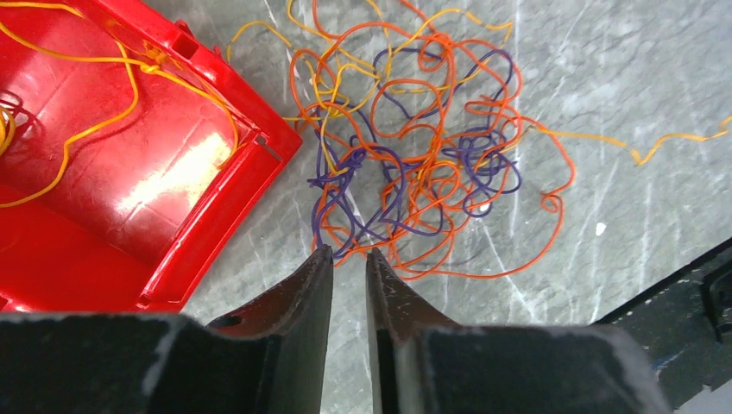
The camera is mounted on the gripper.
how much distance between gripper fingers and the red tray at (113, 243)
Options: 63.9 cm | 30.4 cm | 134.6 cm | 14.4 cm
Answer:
14.4 cm
